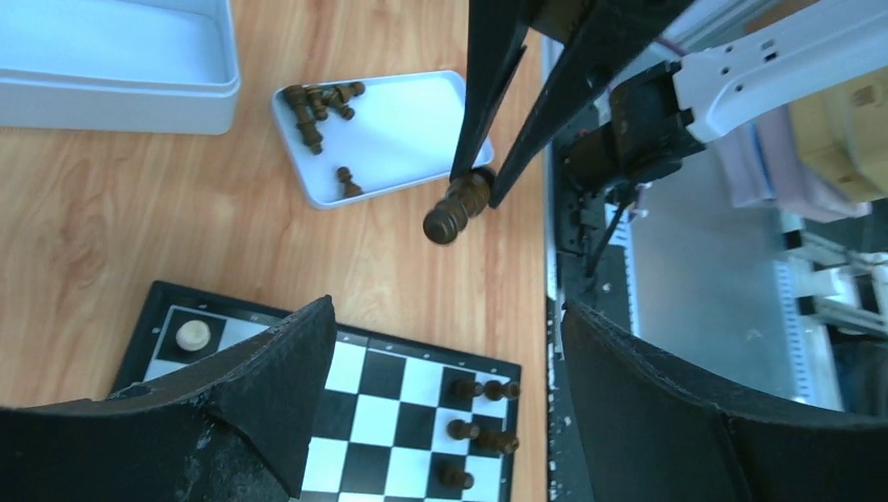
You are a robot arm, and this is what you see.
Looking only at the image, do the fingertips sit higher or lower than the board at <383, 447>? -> Higher
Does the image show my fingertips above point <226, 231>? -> No
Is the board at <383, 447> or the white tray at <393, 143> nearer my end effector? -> The board
